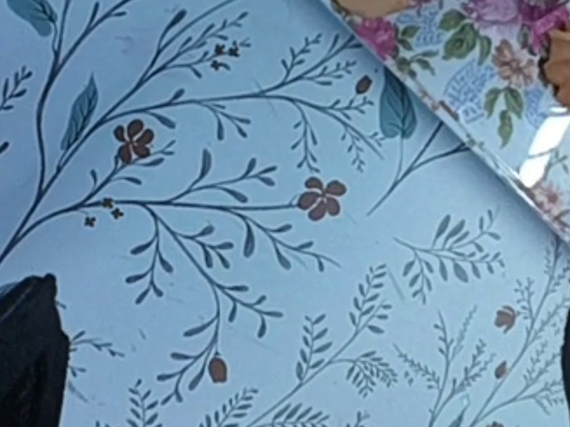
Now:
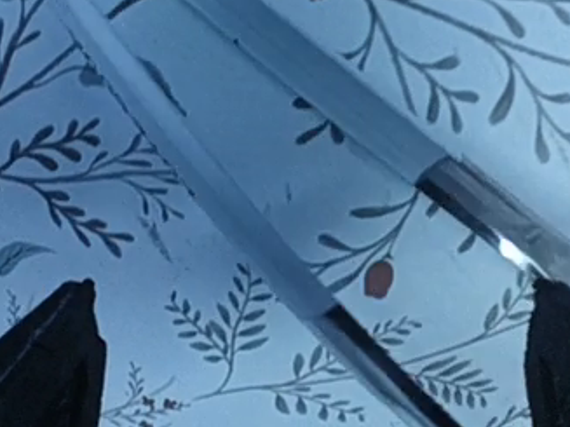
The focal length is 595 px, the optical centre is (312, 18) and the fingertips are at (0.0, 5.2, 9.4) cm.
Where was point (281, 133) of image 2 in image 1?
[125, 301]
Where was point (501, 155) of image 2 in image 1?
[259, 273]
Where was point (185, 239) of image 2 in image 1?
[91, 384]
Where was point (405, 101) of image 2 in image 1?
[190, 260]
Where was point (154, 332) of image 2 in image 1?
out of view
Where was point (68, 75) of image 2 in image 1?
out of view
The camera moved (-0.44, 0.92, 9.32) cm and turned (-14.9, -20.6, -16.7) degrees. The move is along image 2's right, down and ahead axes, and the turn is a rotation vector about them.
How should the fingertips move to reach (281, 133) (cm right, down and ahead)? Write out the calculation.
Match in image 1: (125, 301)
Lens distortion: too large to triangulate
Depth by eye ~ 13.6 cm
Right of the camera = (x - centre x) * depth / focal length = (281 - 312) * 13.6 / 595 = -0.7 cm
Down from the camera = (y - centre y) * depth / focal length = (133 - 18) * 13.6 / 595 = 2.6 cm
From the fingertips = (right, down, depth) - fingertips = (-0.7, 2.6, 13.6) - (0.0, 5.2, 9.4) = (-0.7, -2.6, 4.2) cm
Between the fingers? no
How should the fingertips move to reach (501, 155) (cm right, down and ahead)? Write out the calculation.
Match in image 1: (259, 273)
Lens distortion: too large to triangulate
Depth by eye ~ 13.3 cm
Right of the camera ~ 4.5 cm
Down from the camera ~ 3.2 cm
From the fingertips = (right, down, depth) - fingertips = (4.5, 3.2, 13.3) - (0.0, 5.2, 9.4) = (4.5, -2.0, 3.9) cm
Between the fingers? no
